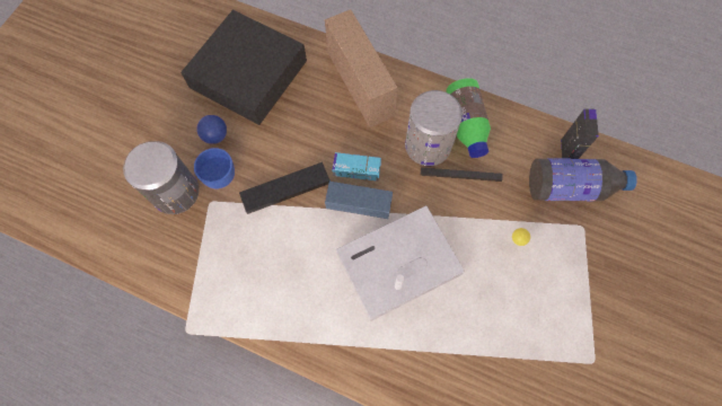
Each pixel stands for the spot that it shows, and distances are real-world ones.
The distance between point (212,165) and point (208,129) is 5.7 cm.
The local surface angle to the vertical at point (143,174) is 90 deg.
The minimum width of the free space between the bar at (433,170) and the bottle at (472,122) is 2.1 cm.
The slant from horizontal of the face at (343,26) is 0 deg.
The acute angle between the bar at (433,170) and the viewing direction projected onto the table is 84 deg.
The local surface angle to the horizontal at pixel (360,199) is 0 deg.
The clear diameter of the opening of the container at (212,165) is 5.3 cm.
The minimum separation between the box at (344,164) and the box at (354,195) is 2.2 cm.
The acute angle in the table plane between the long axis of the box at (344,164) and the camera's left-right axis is 8 deg.
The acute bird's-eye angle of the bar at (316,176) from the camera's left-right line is 22 deg.
